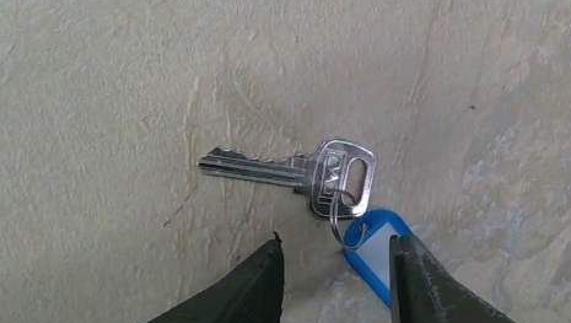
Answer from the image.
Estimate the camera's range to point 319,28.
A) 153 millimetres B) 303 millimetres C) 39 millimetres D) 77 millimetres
A
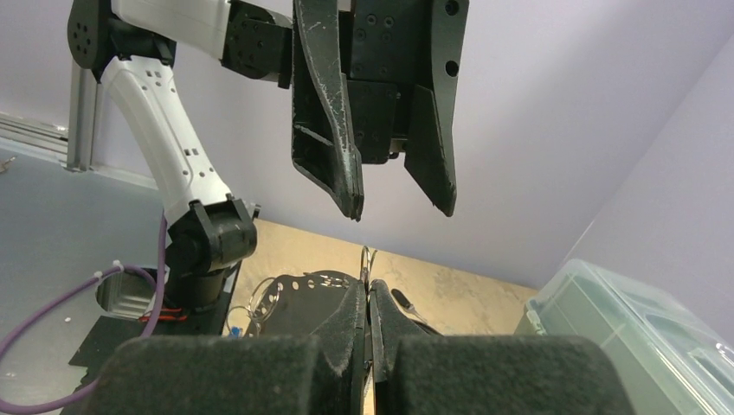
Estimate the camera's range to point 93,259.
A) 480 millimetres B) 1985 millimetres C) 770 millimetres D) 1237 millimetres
A
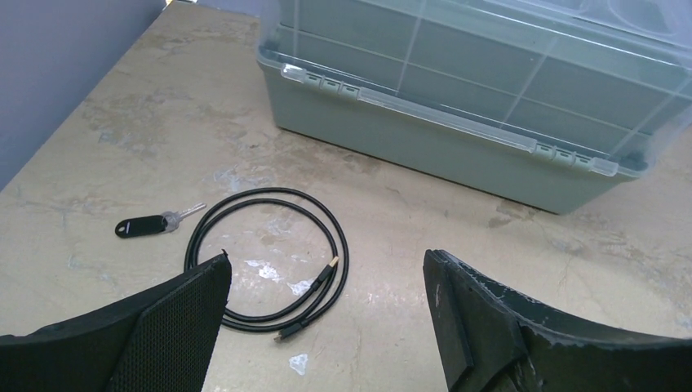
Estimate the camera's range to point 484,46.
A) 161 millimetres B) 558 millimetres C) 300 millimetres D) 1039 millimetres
C
